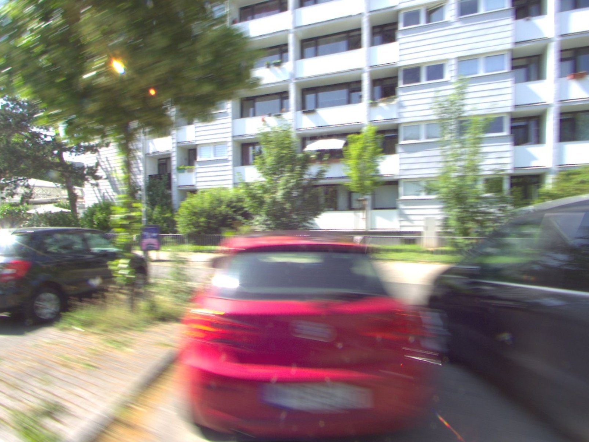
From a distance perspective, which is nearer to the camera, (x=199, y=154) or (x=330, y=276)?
(x=330, y=276)

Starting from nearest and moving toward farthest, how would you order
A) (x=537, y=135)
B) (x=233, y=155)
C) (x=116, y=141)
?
(x=116, y=141), (x=537, y=135), (x=233, y=155)

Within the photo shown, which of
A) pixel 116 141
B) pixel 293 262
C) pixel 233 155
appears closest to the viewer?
pixel 293 262

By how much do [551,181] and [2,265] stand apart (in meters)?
19.1

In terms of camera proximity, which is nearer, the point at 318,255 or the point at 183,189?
the point at 318,255

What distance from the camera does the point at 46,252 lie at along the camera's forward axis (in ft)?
18.6

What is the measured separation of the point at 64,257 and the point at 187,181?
55.4 feet

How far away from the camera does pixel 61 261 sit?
5954 millimetres

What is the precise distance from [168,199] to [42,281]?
1717 cm

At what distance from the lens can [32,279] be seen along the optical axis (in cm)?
527

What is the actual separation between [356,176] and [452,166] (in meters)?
3.94

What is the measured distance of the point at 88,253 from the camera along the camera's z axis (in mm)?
6449

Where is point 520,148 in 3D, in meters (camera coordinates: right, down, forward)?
(10.01, -3.09, 16.62)

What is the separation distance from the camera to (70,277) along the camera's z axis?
5.97 m

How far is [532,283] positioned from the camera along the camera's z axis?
265cm

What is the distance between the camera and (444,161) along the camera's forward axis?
689 inches

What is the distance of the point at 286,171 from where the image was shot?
14433mm

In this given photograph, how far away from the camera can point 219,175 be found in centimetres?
2148

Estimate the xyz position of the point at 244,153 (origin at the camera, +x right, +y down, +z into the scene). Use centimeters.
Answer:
(-313, -408, 2257)

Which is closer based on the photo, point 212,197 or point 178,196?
point 212,197

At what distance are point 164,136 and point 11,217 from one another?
1060 inches

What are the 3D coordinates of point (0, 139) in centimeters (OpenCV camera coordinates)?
(-1942, -517, 2301)

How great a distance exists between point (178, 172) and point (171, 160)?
5.98m
